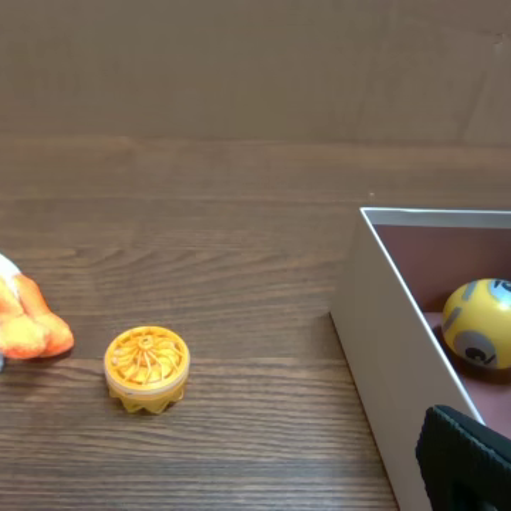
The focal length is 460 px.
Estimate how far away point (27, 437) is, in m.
0.257
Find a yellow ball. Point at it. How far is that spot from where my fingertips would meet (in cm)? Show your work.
Where the fingertips would meet: at (193, 420), depth ≈ 9.5 cm
Yellow ball: at (494, 318), depth ≈ 27.7 cm
Ahead = object depth − fingertip depth = 27.7 − 9.5 = 18.2 cm
Right of the fingertips ≈ 18.0 cm
Down from the fingertips ≈ 0.3 cm
Total distance = √(ahead² + right² + down²) = √(18.2² + 18.0² + 0.3²) = 25.6 cm
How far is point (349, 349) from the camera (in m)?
0.306
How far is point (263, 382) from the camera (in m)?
0.296
